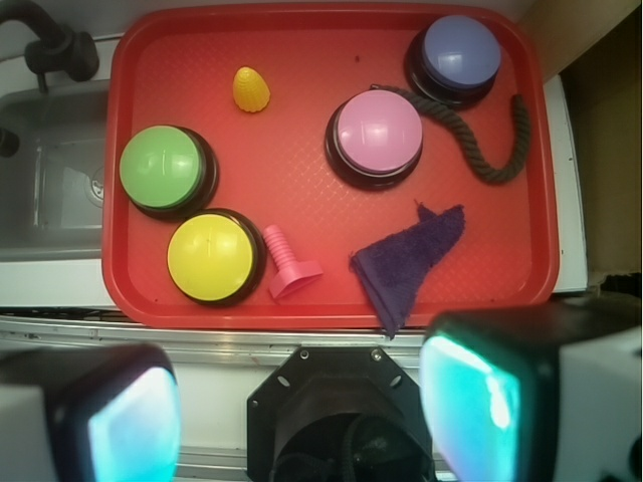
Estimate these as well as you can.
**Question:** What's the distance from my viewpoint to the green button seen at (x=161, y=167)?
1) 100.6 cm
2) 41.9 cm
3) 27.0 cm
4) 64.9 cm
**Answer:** 3) 27.0 cm

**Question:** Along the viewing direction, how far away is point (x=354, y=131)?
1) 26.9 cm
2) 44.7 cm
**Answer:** 1) 26.9 cm

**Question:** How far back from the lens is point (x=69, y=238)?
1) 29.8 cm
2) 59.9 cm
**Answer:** 1) 29.8 cm

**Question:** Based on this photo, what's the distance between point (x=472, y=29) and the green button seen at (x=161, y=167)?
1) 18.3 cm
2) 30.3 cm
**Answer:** 2) 30.3 cm

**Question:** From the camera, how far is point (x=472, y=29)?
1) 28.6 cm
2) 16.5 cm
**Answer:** 1) 28.6 cm

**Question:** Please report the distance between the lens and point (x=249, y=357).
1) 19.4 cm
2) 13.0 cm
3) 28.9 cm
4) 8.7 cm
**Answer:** 3) 28.9 cm

